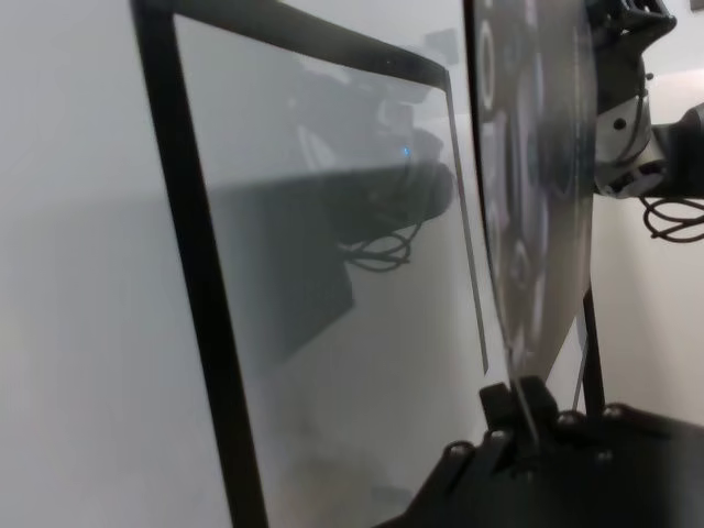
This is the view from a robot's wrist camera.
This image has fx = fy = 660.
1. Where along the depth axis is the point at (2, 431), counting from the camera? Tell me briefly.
Close to 14.8 cm.
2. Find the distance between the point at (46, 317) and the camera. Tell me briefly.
Looks like 16.1 cm.
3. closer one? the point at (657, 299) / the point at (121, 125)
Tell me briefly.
The point at (121, 125), it seems.
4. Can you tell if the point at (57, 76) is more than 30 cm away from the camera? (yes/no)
no
